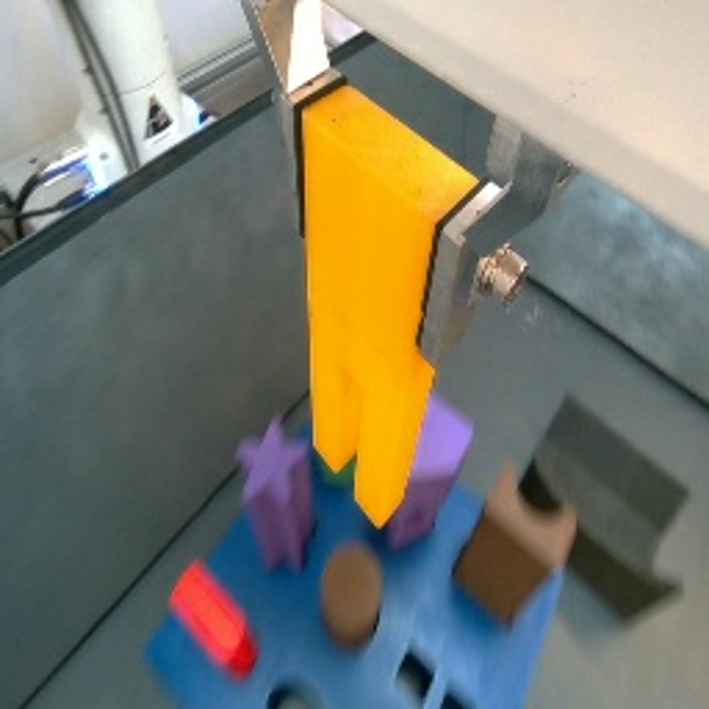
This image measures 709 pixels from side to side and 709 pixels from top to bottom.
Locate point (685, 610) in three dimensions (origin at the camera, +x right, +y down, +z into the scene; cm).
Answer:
(29.7, 16.6, 37.6)

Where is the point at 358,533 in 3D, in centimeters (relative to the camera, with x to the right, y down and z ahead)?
(1.0, 10.8, 35.4)

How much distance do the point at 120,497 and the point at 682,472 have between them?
0.540 meters

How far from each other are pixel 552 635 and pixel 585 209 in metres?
0.369

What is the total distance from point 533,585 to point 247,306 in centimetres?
30.4

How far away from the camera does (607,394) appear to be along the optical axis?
481 mm

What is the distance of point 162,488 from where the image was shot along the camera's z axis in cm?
38.7

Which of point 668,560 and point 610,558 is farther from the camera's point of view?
point 668,560

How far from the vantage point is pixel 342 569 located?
29.0cm

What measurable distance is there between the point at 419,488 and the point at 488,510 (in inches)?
1.68

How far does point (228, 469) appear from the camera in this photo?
0.421 metres

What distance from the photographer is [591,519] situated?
1.333 feet

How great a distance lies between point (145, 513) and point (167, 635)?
0.093 m

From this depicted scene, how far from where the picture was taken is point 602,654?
359 millimetres

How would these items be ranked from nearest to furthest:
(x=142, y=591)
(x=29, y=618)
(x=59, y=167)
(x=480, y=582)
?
(x=480, y=582) → (x=29, y=618) → (x=142, y=591) → (x=59, y=167)

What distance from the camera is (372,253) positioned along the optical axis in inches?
5.25

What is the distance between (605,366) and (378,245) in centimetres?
47.1

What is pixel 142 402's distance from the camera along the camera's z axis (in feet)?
1.234

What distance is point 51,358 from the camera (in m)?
0.337

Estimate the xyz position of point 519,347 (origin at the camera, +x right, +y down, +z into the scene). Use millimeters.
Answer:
(204, -9, 511)

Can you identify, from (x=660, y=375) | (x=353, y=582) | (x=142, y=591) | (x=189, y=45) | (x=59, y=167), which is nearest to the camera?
(x=353, y=582)

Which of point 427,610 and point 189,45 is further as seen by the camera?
point 189,45
